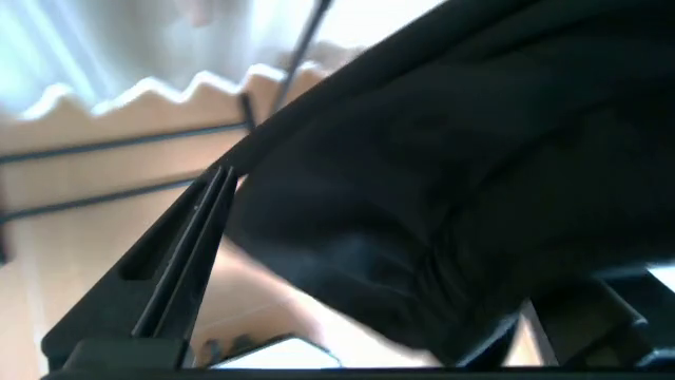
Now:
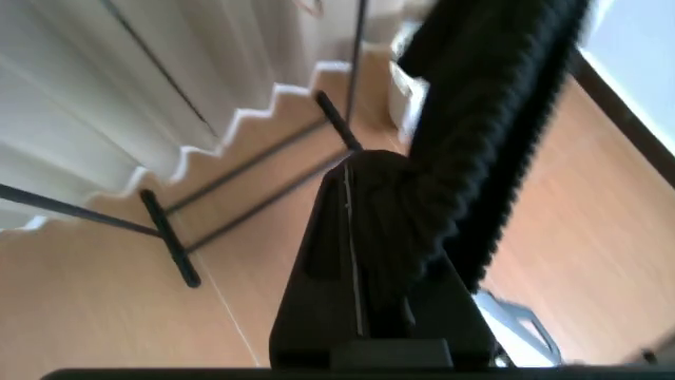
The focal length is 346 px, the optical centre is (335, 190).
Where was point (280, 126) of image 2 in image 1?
[188, 113]
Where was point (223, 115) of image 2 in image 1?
[120, 76]
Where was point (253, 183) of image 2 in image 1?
[131, 163]
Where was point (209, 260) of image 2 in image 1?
[37, 234]
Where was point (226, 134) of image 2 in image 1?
[118, 97]
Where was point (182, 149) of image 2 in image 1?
[53, 88]
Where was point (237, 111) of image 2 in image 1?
[145, 80]
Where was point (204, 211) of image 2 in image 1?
[51, 175]
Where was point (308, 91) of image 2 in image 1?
[236, 89]
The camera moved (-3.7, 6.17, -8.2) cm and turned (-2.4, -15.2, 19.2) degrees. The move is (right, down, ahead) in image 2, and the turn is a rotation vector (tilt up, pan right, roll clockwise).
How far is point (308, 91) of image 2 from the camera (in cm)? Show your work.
Match in image 1: (236, 89)
Lens distortion: small
Without the rotation = (236, 89) rotated by (2.4, 15.2, -19.2) degrees = (300, 101)
Parallax in y = 101 − 91 = 10 px
Pixels from centre = 101 − 190 = -89 px
Depth = (focal length × move down − pixels from centre × move ahead) ÷ parallax = (346 × 6.17 − (-89) × (-8.2)) ÷ 10 = (2134.82 − 729.8) ÷ 10 = 1405.02 ÷ 10 = 140.5 cm
